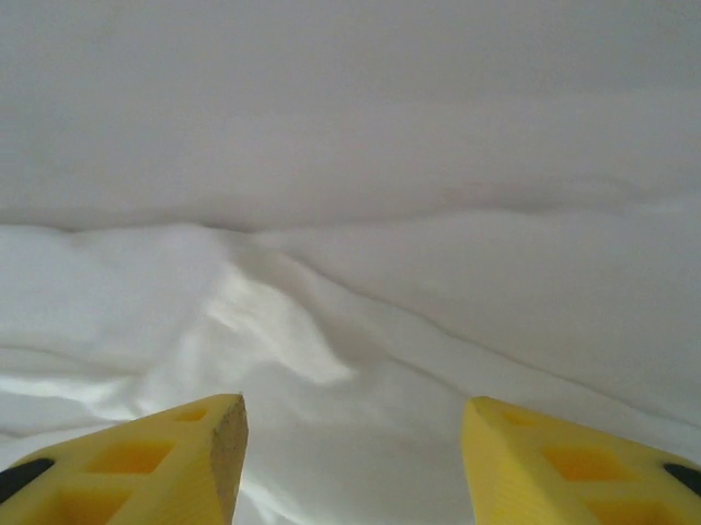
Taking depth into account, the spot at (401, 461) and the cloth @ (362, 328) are 51mm apart.
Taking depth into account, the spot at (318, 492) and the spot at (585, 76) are 172mm apart.
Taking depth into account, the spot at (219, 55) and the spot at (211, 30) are 11mm apart.
